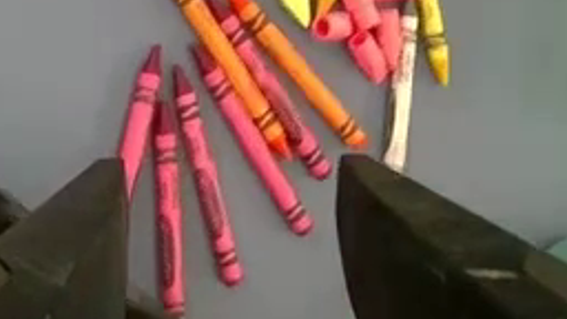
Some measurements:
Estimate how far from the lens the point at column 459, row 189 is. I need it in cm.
35.4
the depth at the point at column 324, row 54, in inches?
12.4
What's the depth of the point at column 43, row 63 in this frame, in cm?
25.9
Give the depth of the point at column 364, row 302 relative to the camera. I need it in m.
0.100
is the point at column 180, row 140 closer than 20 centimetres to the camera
no
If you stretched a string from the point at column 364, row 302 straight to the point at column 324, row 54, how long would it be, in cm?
22.4
